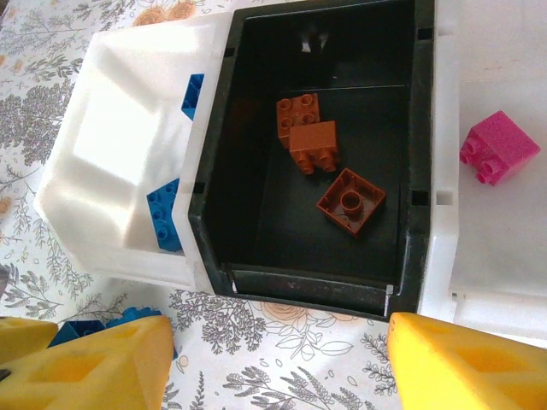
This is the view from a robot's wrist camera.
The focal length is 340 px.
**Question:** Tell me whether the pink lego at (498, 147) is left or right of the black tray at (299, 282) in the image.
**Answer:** right

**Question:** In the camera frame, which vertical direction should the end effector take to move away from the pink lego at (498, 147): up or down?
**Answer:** down

